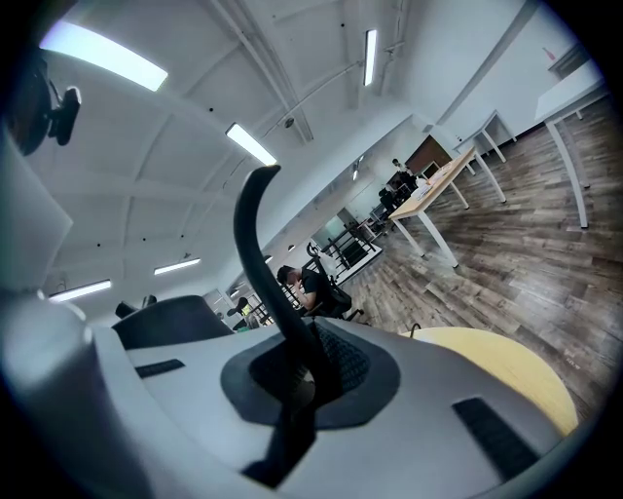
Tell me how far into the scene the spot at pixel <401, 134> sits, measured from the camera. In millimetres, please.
Approximately 3840 millimetres

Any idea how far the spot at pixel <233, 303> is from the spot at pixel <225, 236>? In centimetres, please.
Approximately 233.3 centimetres

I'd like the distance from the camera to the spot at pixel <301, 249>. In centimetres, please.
Approximately 559.9 centimetres

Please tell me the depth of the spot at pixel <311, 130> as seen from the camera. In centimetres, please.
Approximately 316.4 centimetres

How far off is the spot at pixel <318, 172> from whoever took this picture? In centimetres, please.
Approximately 357.5 centimetres

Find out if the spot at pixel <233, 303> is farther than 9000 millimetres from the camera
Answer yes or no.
No

